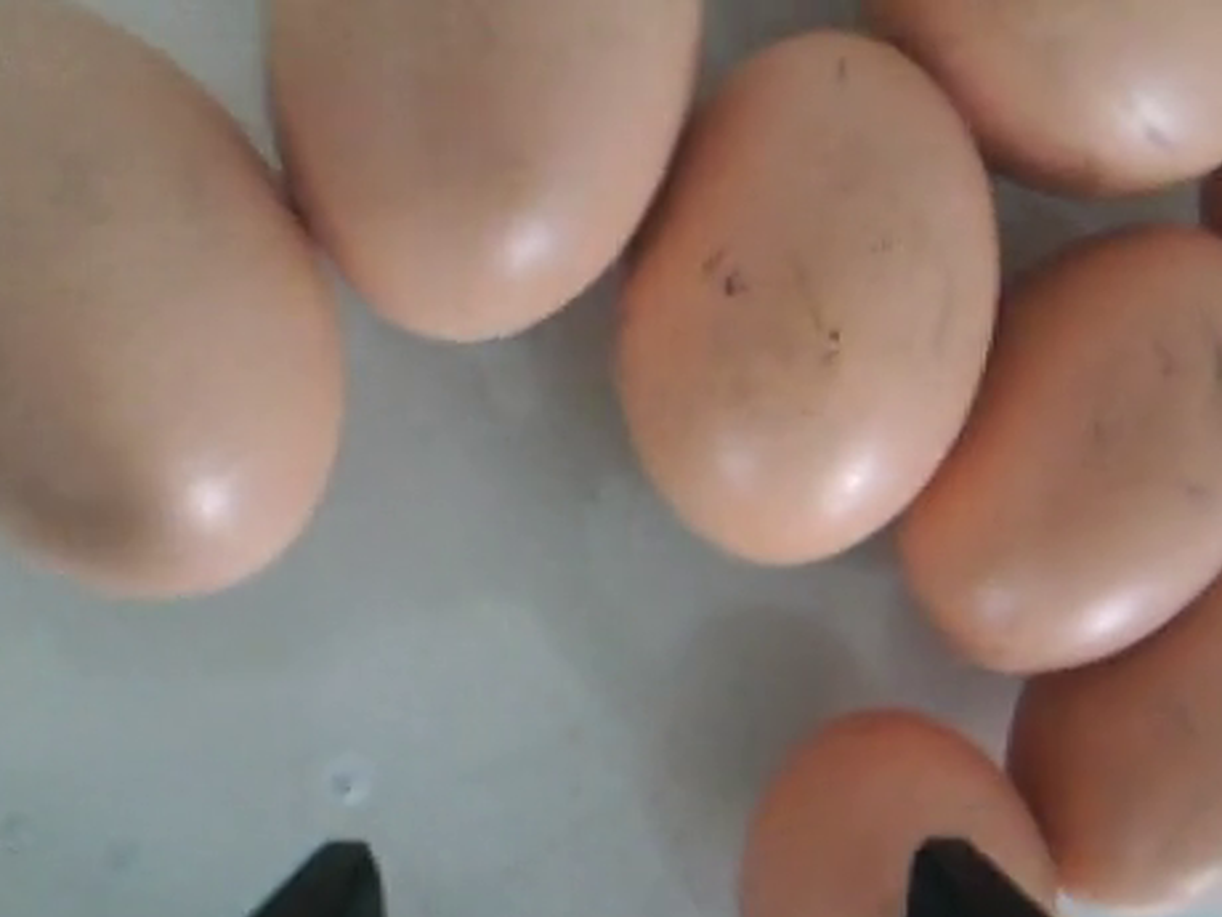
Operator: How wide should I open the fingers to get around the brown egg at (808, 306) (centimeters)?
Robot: Best guess: 3.9cm.
